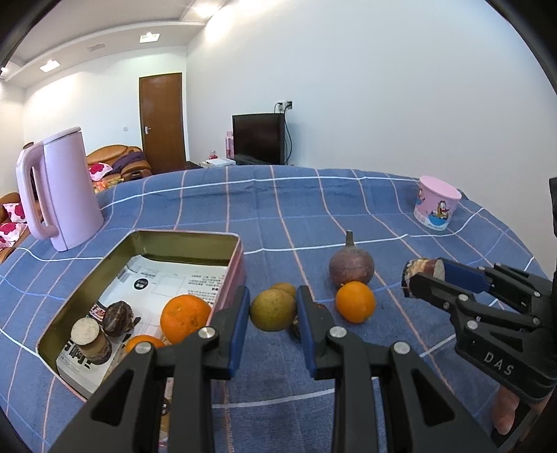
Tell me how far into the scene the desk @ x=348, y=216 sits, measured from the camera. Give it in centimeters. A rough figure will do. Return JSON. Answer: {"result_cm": 37}
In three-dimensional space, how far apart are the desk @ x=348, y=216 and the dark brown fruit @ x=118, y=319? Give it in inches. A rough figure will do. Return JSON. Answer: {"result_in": 15}
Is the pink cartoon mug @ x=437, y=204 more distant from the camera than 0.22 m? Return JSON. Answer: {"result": true}
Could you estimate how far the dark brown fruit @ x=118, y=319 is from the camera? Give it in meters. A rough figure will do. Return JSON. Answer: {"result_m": 0.14}
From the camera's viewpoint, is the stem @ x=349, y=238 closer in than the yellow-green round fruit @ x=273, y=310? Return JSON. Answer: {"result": false}
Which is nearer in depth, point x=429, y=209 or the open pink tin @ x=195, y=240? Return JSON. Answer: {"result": "open pink tin @ x=195, y=240"}
